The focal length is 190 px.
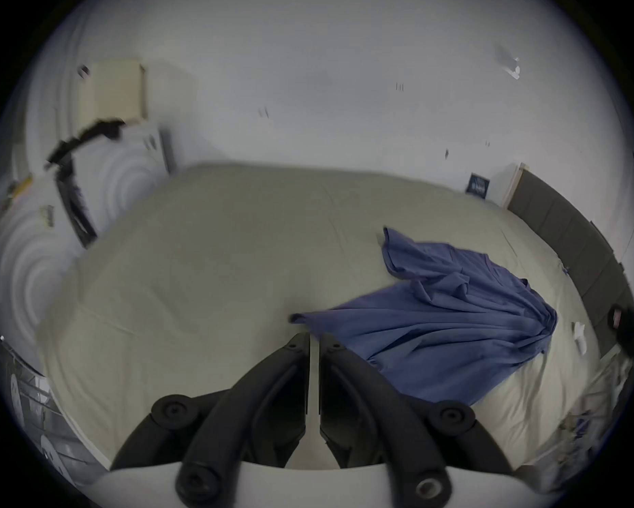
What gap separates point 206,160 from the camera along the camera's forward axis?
2.972 feet

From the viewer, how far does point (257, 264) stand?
1.161 ft

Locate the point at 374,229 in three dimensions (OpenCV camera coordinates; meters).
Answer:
(0.146, -0.062, 0.471)

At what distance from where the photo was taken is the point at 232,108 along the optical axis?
2.384 ft

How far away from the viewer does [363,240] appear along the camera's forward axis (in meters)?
0.43

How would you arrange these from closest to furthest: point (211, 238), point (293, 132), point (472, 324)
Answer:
point (472, 324), point (211, 238), point (293, 132)

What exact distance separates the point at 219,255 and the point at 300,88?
0.83 metres

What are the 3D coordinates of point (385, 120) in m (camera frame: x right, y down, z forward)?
(0.328, -0.640, 0.745)

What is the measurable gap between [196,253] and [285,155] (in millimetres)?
740

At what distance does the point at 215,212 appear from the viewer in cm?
48.1

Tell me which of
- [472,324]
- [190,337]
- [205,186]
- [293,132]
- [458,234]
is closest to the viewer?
[190,337]

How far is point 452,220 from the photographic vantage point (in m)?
0.57

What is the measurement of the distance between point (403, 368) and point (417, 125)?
1.02m

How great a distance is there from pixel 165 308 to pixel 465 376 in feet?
1.68

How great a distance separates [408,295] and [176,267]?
0.45 metres

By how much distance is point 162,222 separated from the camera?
435mm

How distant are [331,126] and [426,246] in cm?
72.3

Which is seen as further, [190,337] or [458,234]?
[458,234]

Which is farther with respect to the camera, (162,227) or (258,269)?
(162,227)

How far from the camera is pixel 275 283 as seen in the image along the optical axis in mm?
324

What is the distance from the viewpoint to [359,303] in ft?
0.99

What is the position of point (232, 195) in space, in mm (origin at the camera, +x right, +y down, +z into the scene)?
(-271, -187, 563)

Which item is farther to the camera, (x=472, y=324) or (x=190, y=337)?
(x=472, y=324)
